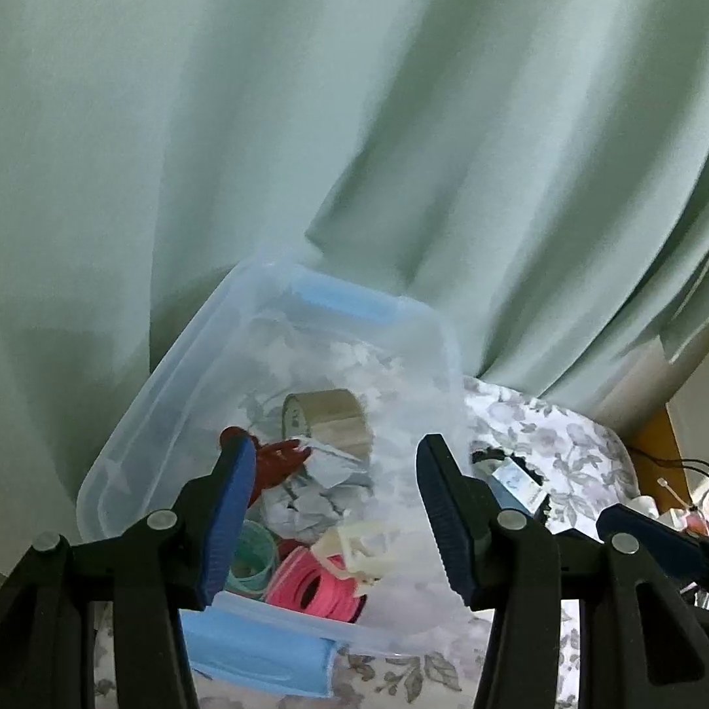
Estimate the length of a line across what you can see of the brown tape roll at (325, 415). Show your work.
Actual size ≈ 8.3 cm
Opposite edges: (283, 405), (368, 428)
Apparent size = √((368 − 283)² + (428 − 405)²) = 88 px
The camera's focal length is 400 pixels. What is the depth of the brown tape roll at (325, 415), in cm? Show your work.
Distance = focal length × actual size / apparent size = 400 × 8.3 / 88 = 37.7 cm
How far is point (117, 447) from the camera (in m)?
0.190
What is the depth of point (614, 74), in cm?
27.7
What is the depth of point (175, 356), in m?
0.255
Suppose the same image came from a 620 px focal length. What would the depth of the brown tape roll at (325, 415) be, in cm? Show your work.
Distance = focal length × actual size / apparent size = 620 × 8.3 / 88 = 58.5 cm
